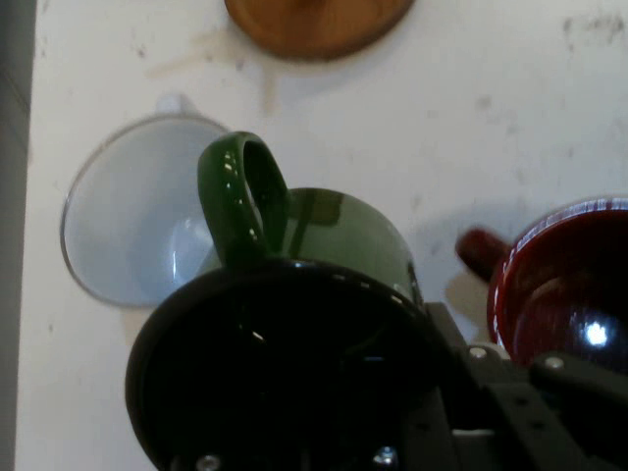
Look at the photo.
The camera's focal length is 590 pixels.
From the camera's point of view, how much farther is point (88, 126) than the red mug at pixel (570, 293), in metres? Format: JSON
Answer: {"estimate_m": 0.154}
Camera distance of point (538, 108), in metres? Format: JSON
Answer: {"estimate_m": 0.360}
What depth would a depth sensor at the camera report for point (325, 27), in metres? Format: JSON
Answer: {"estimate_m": 0.416}
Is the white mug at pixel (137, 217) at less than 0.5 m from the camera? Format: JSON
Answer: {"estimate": true}
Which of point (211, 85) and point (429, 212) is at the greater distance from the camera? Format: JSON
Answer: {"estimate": "point (211, 85)"}
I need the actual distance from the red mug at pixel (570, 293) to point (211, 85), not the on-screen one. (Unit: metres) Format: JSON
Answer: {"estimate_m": 0.288}
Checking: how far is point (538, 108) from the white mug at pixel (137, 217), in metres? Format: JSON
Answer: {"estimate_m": 0.252}
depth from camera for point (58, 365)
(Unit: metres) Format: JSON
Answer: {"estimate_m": 0.399}
